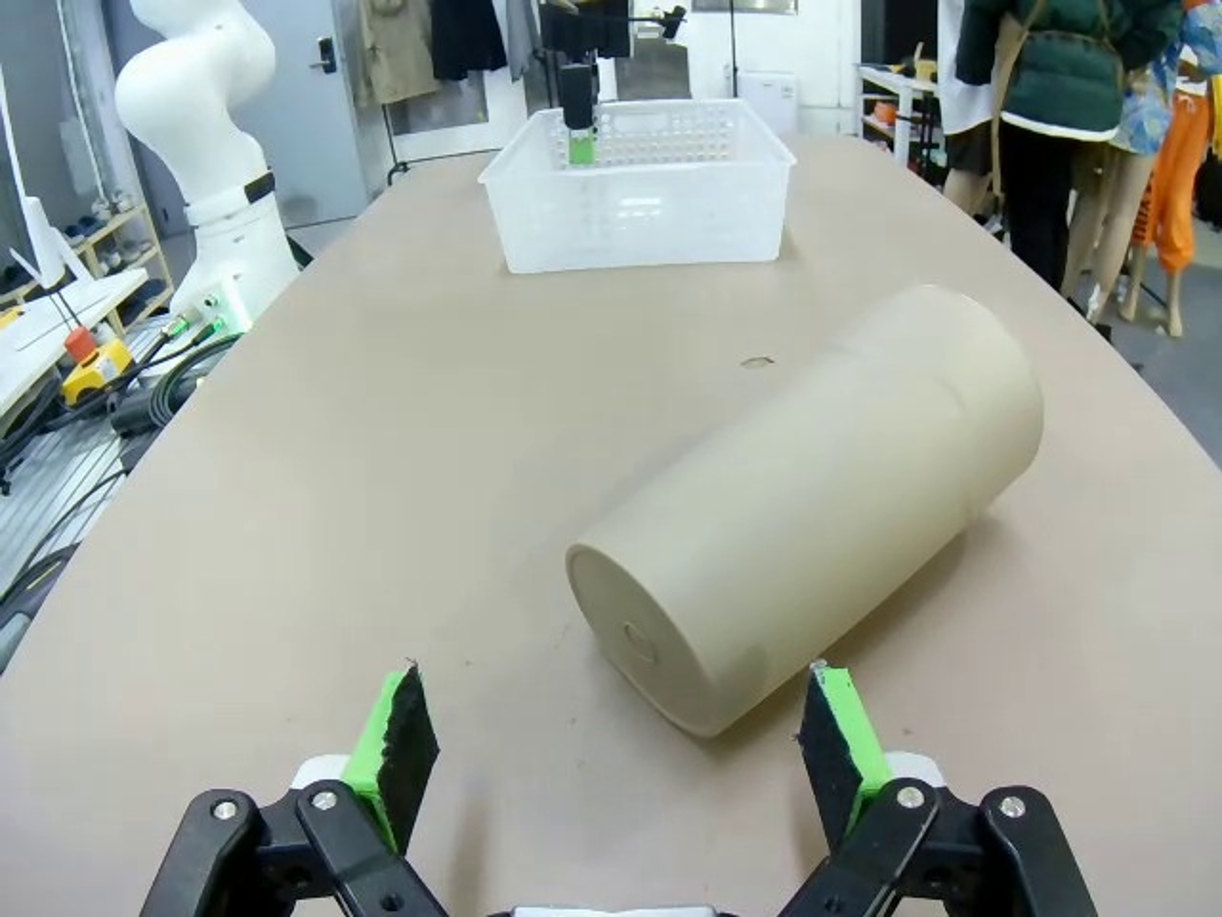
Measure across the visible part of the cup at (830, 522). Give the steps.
Real size ≈ 6.6 cm
Edges: (746, 415), (887, 594)
Apparent size = sqrt((887 - 746)^2 + (594 - 415)^2) = 228 px
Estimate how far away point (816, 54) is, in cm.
303.6
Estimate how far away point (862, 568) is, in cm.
17.8
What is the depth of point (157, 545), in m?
0.281
